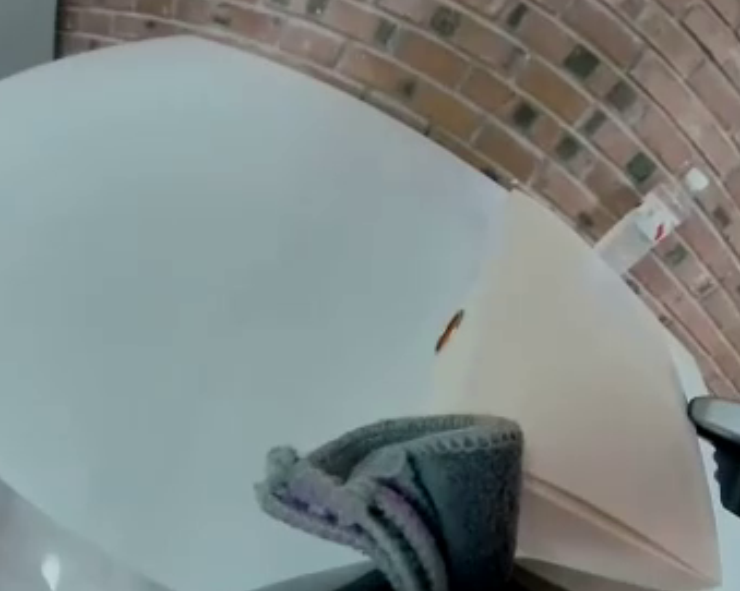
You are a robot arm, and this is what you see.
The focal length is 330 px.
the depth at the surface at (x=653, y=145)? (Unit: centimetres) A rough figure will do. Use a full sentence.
From where the picture was taken, the surface at (x=653, y=145) is about 41 cm away.
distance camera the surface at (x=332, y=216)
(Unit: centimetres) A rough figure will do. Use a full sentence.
From where the picture was taken, the surface at (x=332, y=216) is about 30 cm away.
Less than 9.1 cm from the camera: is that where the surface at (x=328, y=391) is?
no
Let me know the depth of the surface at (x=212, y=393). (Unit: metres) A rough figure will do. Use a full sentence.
The depth of the surface at (x=212, y=393) is 0.16 m.
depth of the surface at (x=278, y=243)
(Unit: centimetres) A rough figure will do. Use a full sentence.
Seen from the camera, the surface at (x=278, y=243) lies at a depth of 25 cm.
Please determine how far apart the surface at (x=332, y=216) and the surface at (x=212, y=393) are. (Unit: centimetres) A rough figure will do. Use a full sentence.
In the real scene, the surface at (x=332, y=216) and the surface at (x=212, y=393) are separated by 18 cm, point to point.
